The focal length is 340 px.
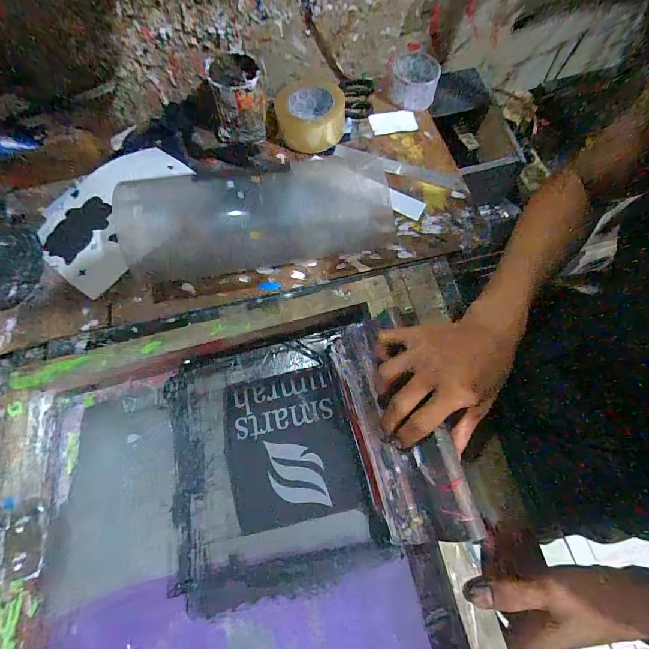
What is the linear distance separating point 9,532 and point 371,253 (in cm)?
51.0

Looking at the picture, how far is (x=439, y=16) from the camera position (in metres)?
0.583

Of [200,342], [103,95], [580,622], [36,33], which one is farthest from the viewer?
[103,95]

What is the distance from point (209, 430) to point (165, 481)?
0.230 feet

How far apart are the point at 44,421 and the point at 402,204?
55.9 cm

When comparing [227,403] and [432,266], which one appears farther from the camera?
[432,266]

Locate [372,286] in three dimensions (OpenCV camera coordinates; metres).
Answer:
(0.058, -0.046, 0.415)

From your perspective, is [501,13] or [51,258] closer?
[51,258]

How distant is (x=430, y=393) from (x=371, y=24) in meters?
0.632

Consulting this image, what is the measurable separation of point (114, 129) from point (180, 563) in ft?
2.200

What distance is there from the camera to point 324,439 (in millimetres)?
409

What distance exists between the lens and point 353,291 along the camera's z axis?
41.4cm

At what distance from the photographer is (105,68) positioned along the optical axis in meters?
0.533

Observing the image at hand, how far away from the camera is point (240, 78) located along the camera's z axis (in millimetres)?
524

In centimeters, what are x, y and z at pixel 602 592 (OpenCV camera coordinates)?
(22.0, 21.2, 27.1)

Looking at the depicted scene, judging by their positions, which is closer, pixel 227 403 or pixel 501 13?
pixel 227 403

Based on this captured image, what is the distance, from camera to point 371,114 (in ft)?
1.960

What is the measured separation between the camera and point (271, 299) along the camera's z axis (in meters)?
0.492

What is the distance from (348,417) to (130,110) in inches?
24.68

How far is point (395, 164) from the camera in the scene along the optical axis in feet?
1.863

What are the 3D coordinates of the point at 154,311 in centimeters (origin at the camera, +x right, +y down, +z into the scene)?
(-24.1, -1.8, 48.6)

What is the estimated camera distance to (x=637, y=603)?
26.2cm

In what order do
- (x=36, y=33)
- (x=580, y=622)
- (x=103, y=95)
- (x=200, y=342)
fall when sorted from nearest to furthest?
1. (x=580, y=622)
2. (x=200, y=342)
3. (x=36, y=33)
4. (x=103, y=95)
